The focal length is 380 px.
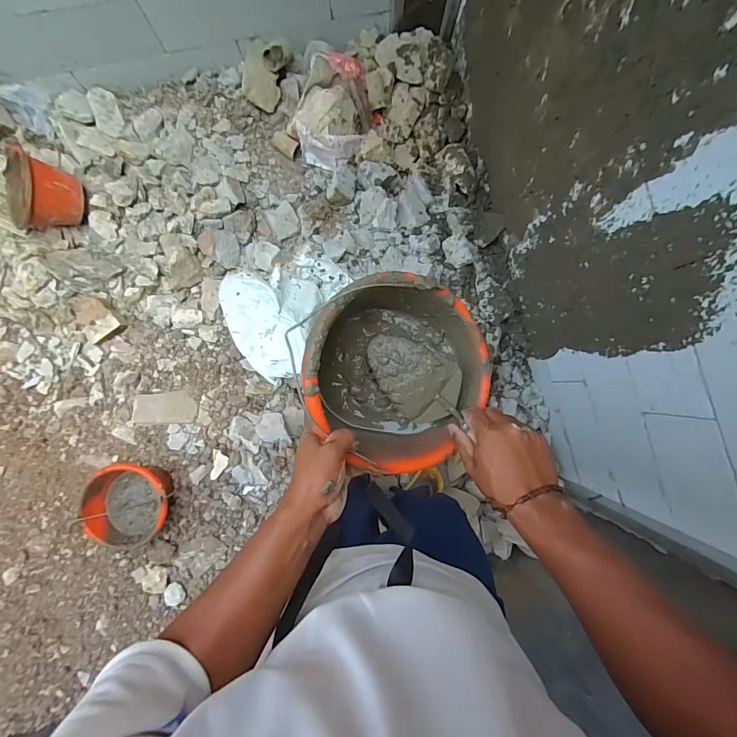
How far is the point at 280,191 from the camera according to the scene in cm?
146.4

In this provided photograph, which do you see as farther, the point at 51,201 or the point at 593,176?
the point at 51,201

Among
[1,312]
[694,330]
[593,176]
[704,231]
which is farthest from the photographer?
[1,312]

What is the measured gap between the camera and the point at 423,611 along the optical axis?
0.32 metres

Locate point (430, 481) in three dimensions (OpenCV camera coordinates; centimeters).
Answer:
(21.1, 38.1, 129.9)

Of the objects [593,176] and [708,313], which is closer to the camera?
[708,313]

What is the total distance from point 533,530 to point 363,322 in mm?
328

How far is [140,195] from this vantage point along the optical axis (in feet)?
4.37

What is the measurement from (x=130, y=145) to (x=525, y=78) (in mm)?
1312

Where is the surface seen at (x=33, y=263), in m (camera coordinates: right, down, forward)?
(-1.162, -0.365, 1.329)

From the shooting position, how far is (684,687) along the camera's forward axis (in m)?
0.29

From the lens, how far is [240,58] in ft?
4.62

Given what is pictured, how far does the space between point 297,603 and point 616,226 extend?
969 millimetres

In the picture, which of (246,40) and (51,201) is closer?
(51,201)

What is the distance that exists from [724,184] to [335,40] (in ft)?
4.64

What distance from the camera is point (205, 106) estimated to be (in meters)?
1.44

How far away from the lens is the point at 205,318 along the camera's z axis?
4.467 feet

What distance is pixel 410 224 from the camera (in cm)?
140.7

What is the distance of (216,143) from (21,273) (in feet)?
2.70

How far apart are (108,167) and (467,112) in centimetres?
130.4

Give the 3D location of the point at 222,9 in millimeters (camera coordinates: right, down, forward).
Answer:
(-482, -1189, 1270)

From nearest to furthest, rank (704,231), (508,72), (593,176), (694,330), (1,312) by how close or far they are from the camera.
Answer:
(704,231), (694,330), (593,176), (508,72), (1,312)

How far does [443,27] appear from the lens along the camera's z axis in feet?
4.51
